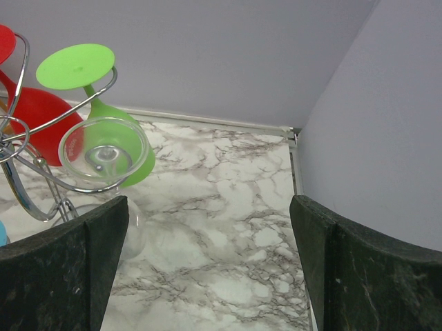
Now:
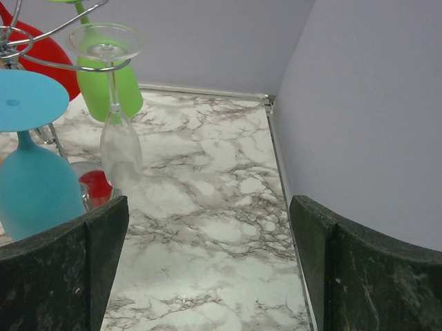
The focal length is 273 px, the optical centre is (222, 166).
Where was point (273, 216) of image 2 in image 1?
[287, 275]
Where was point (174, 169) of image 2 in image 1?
[186, 215]
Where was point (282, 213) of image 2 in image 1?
[298, 272]
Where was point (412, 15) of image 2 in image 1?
out of view
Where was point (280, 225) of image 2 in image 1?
[294, 287]
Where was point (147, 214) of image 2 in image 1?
[155, 266]
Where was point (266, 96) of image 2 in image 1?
[291, 128]
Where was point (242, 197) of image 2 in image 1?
[256, 251]
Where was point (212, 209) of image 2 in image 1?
[223, 264]
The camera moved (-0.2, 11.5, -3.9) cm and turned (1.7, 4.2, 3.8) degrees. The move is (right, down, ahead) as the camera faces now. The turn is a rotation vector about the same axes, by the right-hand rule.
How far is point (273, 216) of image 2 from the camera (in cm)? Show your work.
In image 1: (287, 275)
Lens distortion: small
With the camera's turn undone = (287, 275) rotated by (-1.7, -4.2, -3.8) degrees = (274, 279)
Disparity in y = 279 - 216 = 63 px
Pixels from centre = 279 - 166 = 113 px
Depth = (focal length × move down - pixels from centre × move ahead) / disparity = (273 × 11.5 - 113 × (-3.9)) / 63 = (3139.5 - (-440.7)) / 63 = 3580.2 / 63 = 56.8 cm
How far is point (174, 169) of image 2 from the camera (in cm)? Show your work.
In image 1: (186, 215)
Lens distortion: small
With the camera's turn undone = (186, 215) rotated by (-1.7, -4.2, -3.8) degrees = (169, 227)
Disparity in y = 227 - 169 = 58 px
Pixels from centre = 227 - 166 = 61 px
Depth = (focal length × move down - pixels from centre × move ahead) / disparity = (273 × 11.5 - 61 × (-3.9)) / 58 = (3139.5 - (-237.9)) / 58 = 3377.4 / 58 = 58.2 cm
